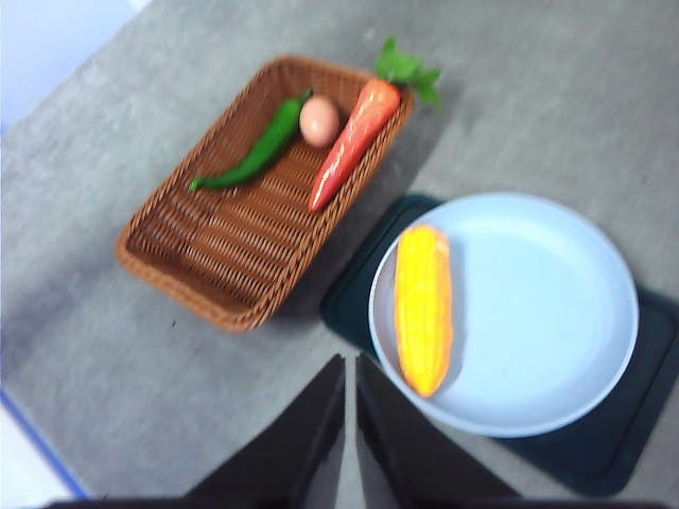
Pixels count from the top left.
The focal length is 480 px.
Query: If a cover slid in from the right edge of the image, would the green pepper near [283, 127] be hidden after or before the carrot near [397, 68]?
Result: after
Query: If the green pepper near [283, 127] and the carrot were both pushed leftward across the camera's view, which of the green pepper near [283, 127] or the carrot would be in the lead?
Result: the green pepper
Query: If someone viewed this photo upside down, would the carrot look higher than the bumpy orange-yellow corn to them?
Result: no
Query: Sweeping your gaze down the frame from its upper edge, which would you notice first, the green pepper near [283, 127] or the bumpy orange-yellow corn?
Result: the green pepper
